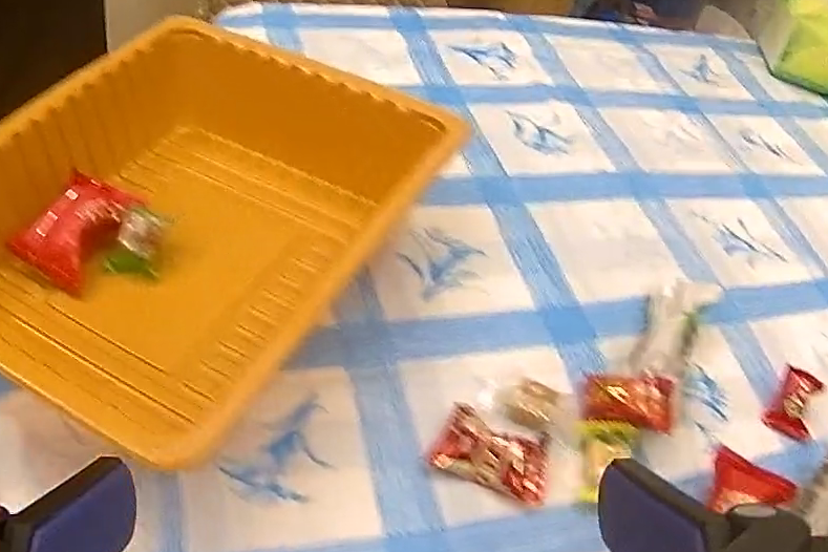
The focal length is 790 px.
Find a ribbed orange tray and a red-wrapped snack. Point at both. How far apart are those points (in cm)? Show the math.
Ribbed orange tray: pixel (279, 164), depth: about 49.3 cm
Red-wrapped snack: pixel (512, 463), depth: about 34.4 cm
Offset in the image plane: about 19.8 cm
Depth offset = 49.3 - 34.4 = 14.9 cm
Distance = sqrt(offset in the image plane^2 + depth offset^2) = sqrt(19.8^2 + 14.9^2) = 24.8 cm
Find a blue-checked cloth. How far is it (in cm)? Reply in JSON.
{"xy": [629, 160], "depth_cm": 55.5}
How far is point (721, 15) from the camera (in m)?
1.324
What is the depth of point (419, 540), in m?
0.324
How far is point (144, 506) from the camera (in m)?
0.318
